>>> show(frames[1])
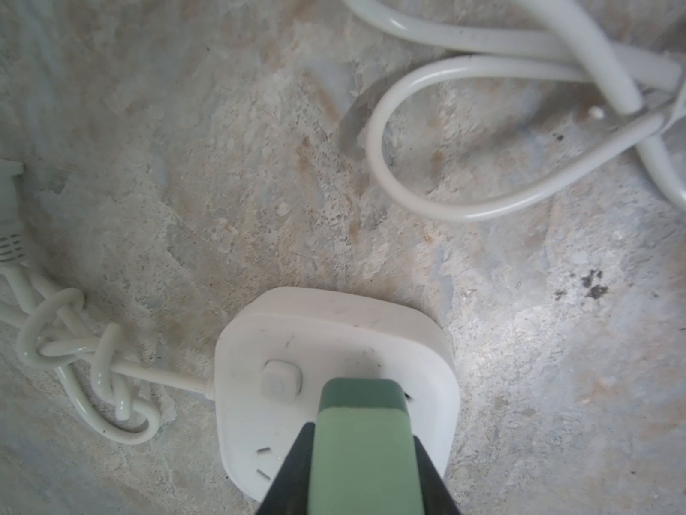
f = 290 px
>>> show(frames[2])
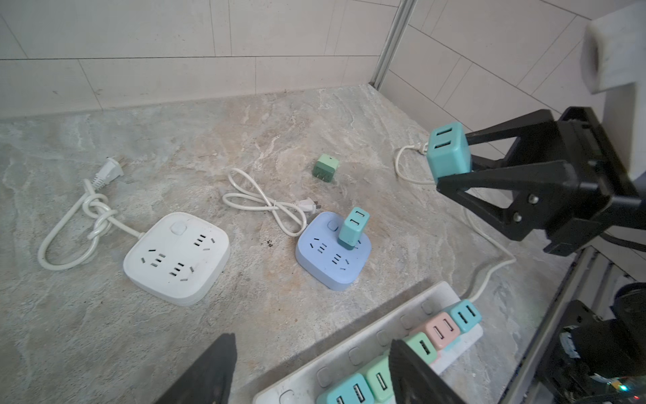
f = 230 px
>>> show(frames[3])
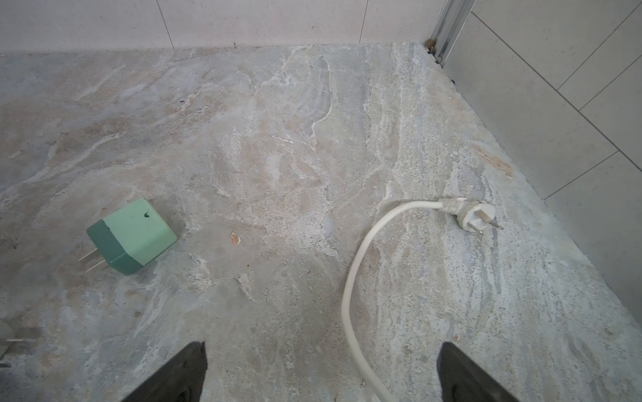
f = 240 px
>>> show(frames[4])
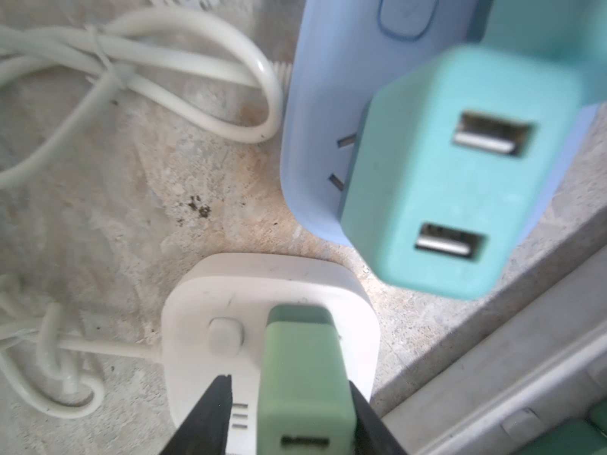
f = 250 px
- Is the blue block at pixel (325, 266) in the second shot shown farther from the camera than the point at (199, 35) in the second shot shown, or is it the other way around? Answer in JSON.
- {"value": "point at (199, 35) in the second shot shown"}
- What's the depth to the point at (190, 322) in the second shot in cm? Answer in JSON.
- {"value_cm": 26.5}
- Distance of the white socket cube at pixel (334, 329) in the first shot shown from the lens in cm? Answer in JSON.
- {"value_cm": 10.1}
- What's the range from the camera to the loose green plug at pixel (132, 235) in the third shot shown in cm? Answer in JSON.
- {"value_cm": 17.7}
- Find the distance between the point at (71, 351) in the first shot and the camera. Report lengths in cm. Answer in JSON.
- {"value_cm": 13.0}
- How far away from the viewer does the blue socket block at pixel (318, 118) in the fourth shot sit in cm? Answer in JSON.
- {"value_cm": 8.7}
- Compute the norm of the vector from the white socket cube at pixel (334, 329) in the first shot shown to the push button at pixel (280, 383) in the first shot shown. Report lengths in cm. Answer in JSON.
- {"value_cm": 3.0}
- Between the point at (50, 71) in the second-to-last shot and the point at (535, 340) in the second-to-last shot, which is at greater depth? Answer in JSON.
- {"value": "point at (50, 71) in the second-to-last shot"}
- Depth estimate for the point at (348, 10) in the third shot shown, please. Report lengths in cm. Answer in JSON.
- {"value_cm": 41.2}
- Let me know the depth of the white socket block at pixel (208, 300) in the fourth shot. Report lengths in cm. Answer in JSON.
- {"value_cm": 10.1}
